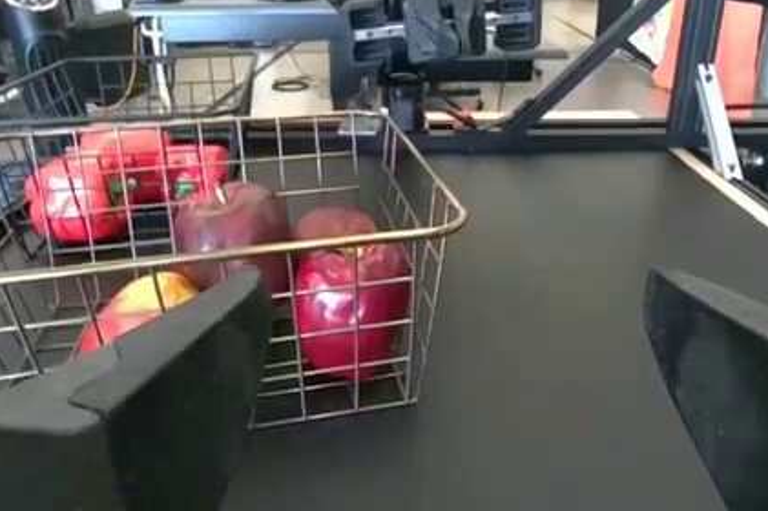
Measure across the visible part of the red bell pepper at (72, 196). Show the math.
Actual size ≈ 7.5 cm
Endpoints: (62, 157), (85, 242)
Apparent size = √((85 - 62)² + (242 - 157)²) = 88 px
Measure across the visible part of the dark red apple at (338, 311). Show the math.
Actual size ≈ 6.3 cm
Endpoints: (296, 311), (407, 311)
Apparent size = 407 - 296 = 111 px
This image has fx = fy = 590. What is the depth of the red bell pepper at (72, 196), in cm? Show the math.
Depth = focal length × actual size / apparent size = 590 × 7.5 / 88 = 50.3 cm
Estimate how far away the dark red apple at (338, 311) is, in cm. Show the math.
Depth = focal length × actual size / apparent size = 590 × 6.3 / 111 = 33.5 cm
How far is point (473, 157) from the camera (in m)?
0.73
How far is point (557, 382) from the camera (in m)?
0.34
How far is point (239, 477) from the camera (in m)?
0.29
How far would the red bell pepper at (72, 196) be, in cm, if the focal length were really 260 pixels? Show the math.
Depth = focal length × actual size / apparent size = 260 × 7.5 / 88 = 22.2 cm
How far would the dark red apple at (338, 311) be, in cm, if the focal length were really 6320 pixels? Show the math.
Depth = focal length × actual size / apparent size = 6320 × 6.3 / 111 = 358.7 cm
